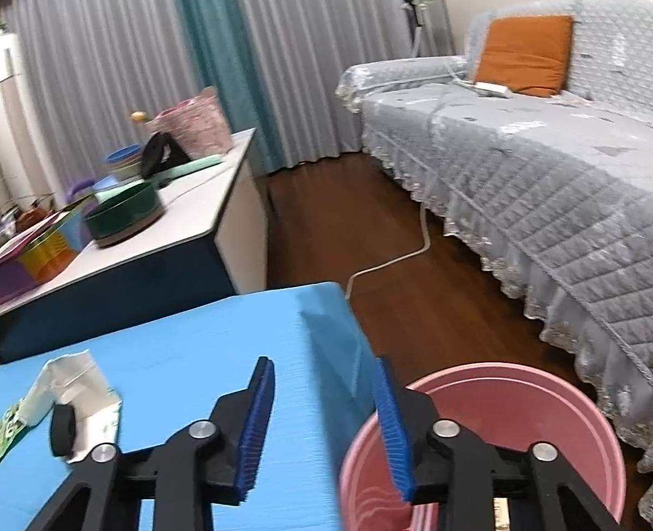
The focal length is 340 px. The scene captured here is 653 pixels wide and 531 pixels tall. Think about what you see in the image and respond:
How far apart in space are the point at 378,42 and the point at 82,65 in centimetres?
201.9

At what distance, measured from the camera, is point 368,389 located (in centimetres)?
48.0

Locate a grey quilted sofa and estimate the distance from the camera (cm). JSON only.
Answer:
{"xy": [597, 188], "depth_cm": 34.7}

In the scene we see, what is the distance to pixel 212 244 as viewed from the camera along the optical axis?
0.407 metres

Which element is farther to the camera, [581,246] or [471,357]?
[471,357]

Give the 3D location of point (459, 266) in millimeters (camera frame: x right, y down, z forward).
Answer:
(382, -2, 917)

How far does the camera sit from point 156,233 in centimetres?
44.2

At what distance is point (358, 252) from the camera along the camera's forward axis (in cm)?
110.9

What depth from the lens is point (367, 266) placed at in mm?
1023

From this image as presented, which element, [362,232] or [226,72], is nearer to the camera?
[362,232]

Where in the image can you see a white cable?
(394, 260)

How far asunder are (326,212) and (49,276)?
3.767ft

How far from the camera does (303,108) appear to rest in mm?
2017

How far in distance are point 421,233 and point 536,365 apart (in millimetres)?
638

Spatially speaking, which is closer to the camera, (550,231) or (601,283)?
(601,283)

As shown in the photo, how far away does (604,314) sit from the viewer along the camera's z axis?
1.225 ft

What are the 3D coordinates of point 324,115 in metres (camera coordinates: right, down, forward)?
(-0.011, -0.984, 2.053)

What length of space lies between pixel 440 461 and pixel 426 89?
1.624 meters

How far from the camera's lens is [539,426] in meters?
0.271

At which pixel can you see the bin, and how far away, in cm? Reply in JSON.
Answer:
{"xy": [575, 408], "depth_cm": 23.2}
